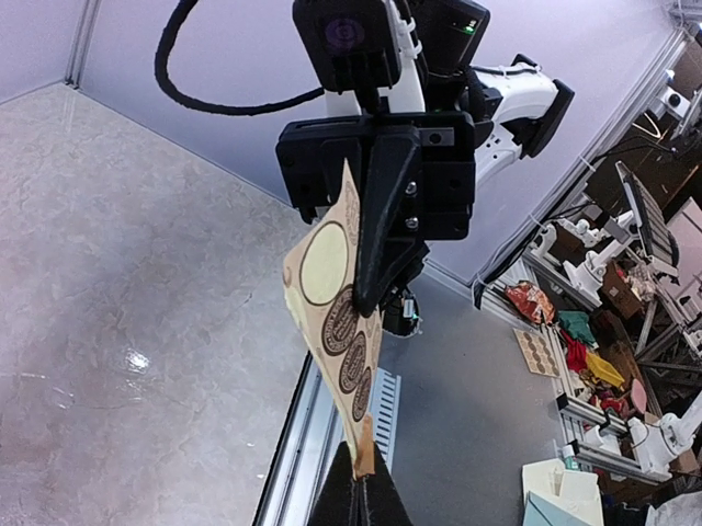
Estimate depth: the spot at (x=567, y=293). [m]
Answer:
1.18 m.
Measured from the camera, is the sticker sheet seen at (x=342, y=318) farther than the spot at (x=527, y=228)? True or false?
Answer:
False.
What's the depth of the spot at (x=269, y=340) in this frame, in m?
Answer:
0.46 m.
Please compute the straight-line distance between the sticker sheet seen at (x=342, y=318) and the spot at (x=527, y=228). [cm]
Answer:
69 cm.
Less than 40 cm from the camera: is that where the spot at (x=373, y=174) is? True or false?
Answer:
True.
